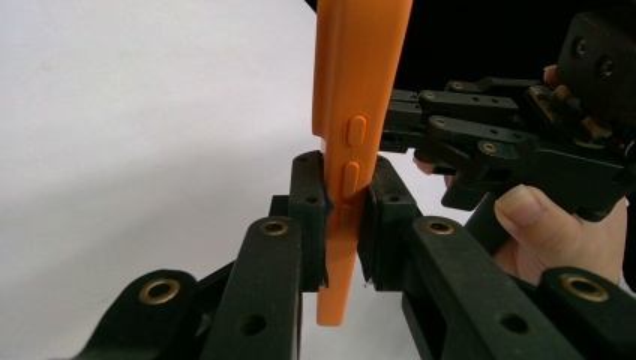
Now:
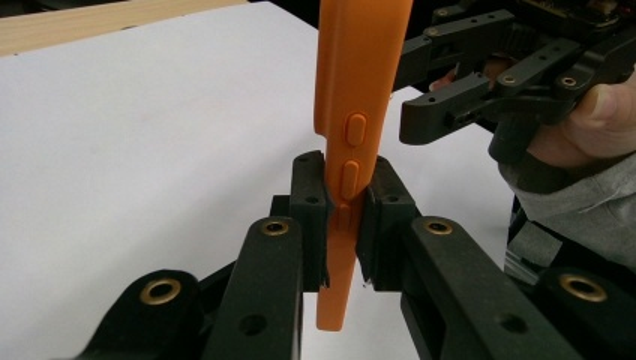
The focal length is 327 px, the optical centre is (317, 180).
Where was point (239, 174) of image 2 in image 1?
[209, 150]
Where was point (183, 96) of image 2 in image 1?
[175, 47]
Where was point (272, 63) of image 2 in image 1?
[280, 49]
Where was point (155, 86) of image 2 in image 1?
[146, 24]
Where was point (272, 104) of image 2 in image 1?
[268, 89]
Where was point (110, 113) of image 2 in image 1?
[82, 33]
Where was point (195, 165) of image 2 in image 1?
[163, 124]
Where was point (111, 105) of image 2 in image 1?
[87, 25]
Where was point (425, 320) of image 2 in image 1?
on the gripper
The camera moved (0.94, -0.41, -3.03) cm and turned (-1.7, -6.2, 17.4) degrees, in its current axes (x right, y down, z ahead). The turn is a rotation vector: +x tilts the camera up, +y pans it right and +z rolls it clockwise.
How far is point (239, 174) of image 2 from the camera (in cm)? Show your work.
Match in image 1: (209, 150)
Lens distortion: small
With the camera's turn undone = (209, 150) rotated by (1.7, 6.2, -17.4) degrees = (241, 169)
Parallax in y = 169 - 174 = -5 px, too small to triangulate
Depth by eye: about 29.5 cm
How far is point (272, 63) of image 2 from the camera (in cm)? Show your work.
Match in image 1: (280, 49)
Lens distortion: small
With the camera's turn undone = (280, 49) rotated by (1.7, 6.2, -17.4) degrees = (276, 51)
Parallax in y = 51 - 63 = -12 px
Pixels from centre = 51 - 180 = -129 px
Depth = (focal length * move down - pixels from centre * move ahead) / parallax = (327 * (-0.41) - (-129) * (-3.03)) / (-12) = (-134.07 - 390.87) / (-12) = -524.94 / (-12) = 43.7 cm
